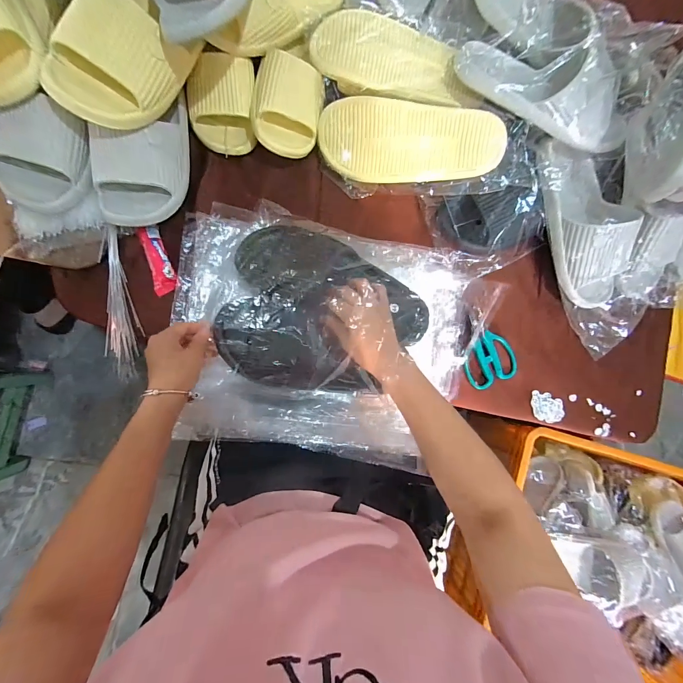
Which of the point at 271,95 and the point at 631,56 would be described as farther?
the point at 631,56

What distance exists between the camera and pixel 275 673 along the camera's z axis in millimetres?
177

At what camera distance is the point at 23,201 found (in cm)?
42.3

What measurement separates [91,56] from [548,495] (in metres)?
1.042

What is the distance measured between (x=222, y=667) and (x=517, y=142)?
0.625 metres

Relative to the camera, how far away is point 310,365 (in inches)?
16.35

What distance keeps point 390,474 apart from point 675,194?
52.8 centimetres

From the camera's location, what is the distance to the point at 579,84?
449 mm

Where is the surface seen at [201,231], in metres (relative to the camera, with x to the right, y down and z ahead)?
(-0.201, -0.158, 0.478)

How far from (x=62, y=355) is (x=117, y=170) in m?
0.804

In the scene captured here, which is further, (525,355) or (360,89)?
(525,355)

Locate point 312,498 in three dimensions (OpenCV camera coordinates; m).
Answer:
(-0.034, 0.183, 0.386)

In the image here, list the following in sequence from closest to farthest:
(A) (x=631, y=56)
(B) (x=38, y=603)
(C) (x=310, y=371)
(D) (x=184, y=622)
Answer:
(D) (x=184, y=622), (B) (x=38, y=603), (C) (x=310, y=371), (A) (x=631, y=56)

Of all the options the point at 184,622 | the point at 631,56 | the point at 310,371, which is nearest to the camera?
the point at 184,622

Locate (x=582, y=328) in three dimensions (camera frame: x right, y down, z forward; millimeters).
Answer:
(384, -21, 527)

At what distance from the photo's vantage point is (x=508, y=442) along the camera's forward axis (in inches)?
28.32

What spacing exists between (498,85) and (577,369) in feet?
1.476

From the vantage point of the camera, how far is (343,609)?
0.216m

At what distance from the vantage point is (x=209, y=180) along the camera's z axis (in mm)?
504

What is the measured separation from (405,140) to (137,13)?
34.7 centimetres

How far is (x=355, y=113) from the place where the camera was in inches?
19.10

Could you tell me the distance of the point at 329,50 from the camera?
47.2 cm

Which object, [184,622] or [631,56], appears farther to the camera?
[631,56]
